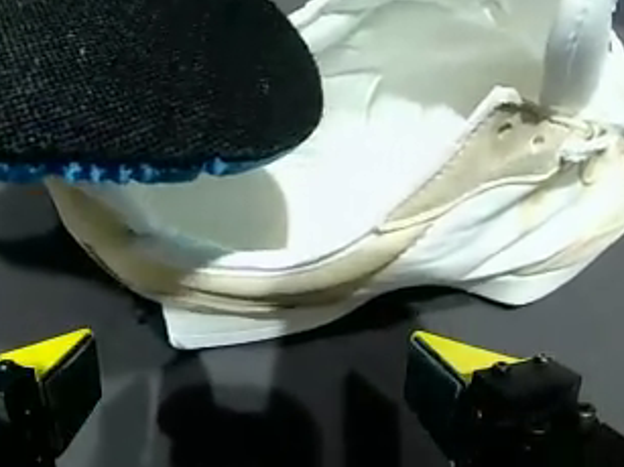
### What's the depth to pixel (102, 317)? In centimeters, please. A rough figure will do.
The depth is 18 cm.

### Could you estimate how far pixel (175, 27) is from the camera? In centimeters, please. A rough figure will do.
The depth is 7 cm.

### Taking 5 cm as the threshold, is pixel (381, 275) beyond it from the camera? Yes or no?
Yes

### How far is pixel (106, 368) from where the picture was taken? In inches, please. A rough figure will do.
It's about 7 in away.

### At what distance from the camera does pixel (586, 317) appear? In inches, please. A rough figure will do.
Roughly 7 in from the viewpoint.

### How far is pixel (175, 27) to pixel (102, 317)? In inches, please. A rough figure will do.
Close to 6 in.

